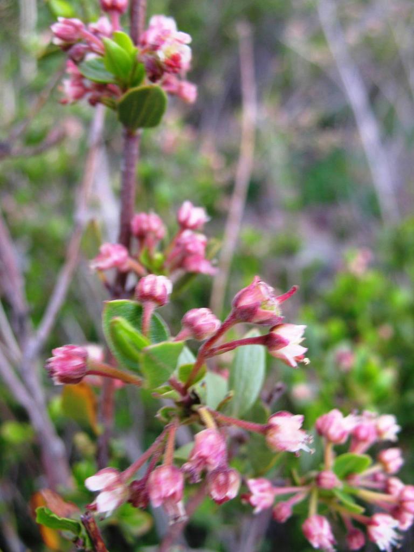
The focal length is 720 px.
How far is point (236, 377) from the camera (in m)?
0.156
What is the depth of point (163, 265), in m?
0.155
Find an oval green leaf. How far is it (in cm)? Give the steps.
Position in the image: (142, 107)
Opposite edges: (119, 119), (165, 94)
Size in pixels = √((165 - 119)² + (119 - 94)²) = 52 px
True size ≈ 1.0 cm
Distance from the camera = focal length × true size / size in pixels = 720 × 1.0 / 52 = 13.8 cm
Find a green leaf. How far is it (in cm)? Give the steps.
Position in the image: (247, 375)
Opposite edges: (238, 415), (256, 329)
Size in pixels = √((256 - 238)² + (415 - 329)²) = 88 px
True size ≈ 1.9 cm
Distance from the camera = focal length × true size / size in pixels = 720 × 1.9 / 88 = 15.5 cm
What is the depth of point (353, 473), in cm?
15.8
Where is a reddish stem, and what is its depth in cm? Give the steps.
Position in the image: (239, 422)
Opposite edges: (208, 411), (266, 430)
Size in pixels = √((266 - 208)² + (430 - 411)²) = 61 px
True size ≈ 1.1 cm
Distance from the camera = focal length × true size / size in pixels = 720 × 1.1 / 61 = 13.0 cm
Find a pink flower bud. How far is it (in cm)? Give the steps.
Position in the image: (259, 303)
Opposite edges: (232, 305), (292, 294)
Size in pixels = √((292 - 232)² + (305 - 294)²) = 61 px
True size ≈ 1.1 cm
Distance from the camera = focal length × true size / size in pixels = 720 × 1.1 / 61 = 13.0 cm
